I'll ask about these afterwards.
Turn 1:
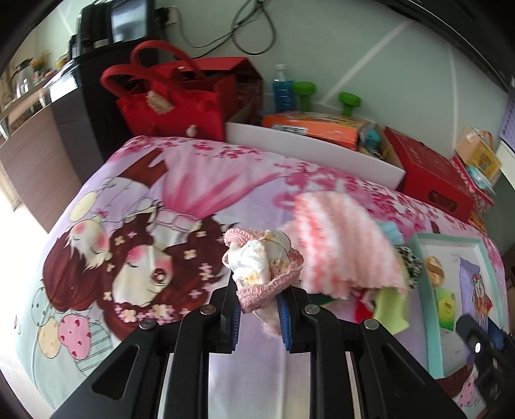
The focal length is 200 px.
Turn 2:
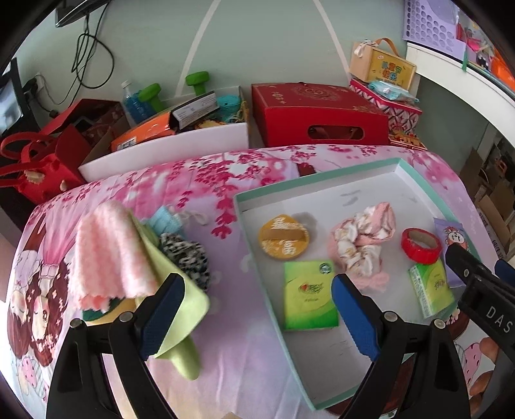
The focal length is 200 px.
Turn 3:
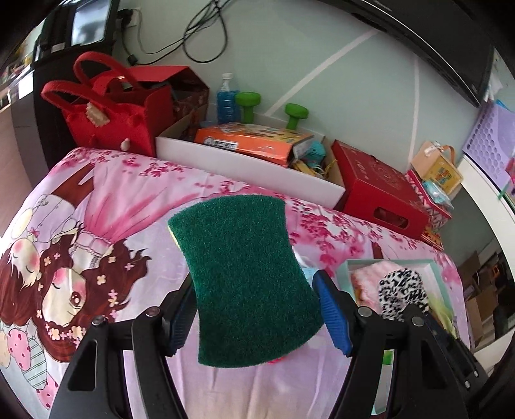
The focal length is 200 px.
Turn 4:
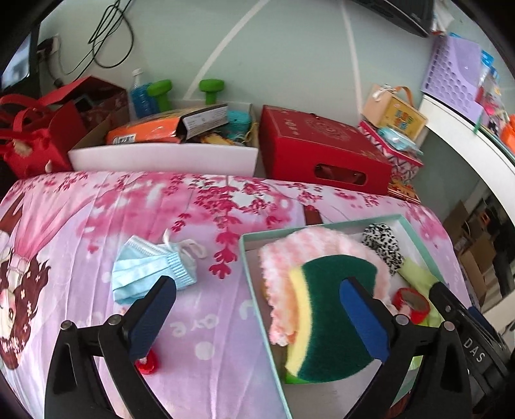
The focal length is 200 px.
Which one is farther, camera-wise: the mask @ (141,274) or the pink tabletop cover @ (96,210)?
the pink tabletop cover
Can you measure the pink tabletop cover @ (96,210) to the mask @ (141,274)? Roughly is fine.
16cm
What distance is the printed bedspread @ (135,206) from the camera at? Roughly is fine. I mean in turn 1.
25cm
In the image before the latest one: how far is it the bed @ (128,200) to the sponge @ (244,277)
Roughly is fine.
26cm
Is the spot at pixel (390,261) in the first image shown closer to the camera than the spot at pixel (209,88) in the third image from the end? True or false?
true
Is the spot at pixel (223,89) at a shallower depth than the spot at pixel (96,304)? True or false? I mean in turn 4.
false
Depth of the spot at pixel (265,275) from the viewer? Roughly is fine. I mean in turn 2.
19cm
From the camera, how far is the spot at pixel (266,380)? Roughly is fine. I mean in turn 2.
13cm
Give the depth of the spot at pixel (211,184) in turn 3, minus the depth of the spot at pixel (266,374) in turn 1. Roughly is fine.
19cm
